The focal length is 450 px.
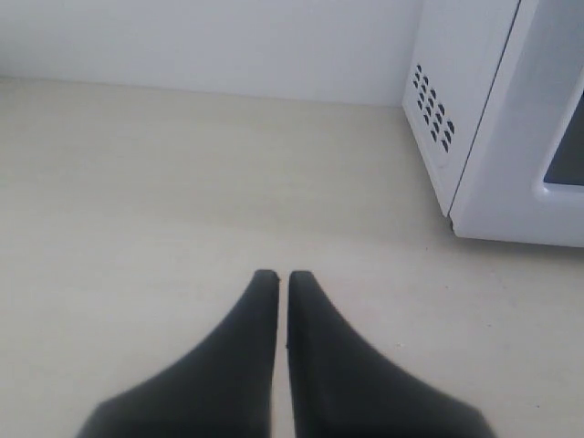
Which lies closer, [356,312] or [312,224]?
[356,312]

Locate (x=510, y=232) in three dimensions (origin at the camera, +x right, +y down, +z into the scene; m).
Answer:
(0.189, 0.029, 0.389)

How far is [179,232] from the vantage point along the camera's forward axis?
418 millimetres

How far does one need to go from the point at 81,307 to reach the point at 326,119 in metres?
0.403

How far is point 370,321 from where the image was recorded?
1.123ft

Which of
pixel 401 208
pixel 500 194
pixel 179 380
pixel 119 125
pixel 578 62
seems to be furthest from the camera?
pixel 119 125

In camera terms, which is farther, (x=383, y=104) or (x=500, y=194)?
(x=383, y=104)

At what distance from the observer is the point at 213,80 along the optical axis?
0.656 metres

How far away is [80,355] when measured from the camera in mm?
309

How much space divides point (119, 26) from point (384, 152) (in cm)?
39.7

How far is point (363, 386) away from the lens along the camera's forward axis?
0.199 ft

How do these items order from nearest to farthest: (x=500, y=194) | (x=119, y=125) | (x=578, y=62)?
(x=578, y=62), (x=500, y=194), (x=119, y=125)

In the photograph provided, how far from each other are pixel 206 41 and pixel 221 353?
1.990 feet

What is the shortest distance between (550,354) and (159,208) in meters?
0.354

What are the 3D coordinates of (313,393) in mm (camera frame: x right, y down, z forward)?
(3, 26, 60)

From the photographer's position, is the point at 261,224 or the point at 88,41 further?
the point at 88,41

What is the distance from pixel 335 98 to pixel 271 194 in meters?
0.247

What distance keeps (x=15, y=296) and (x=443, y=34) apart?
460mm

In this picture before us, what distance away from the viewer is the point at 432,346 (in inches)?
12.85

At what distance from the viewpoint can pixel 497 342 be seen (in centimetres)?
33.1

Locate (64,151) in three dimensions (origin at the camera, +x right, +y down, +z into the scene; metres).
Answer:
(-0.262, -0.054, 0.525)

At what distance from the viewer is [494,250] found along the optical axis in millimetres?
415

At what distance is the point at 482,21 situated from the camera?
0.369m
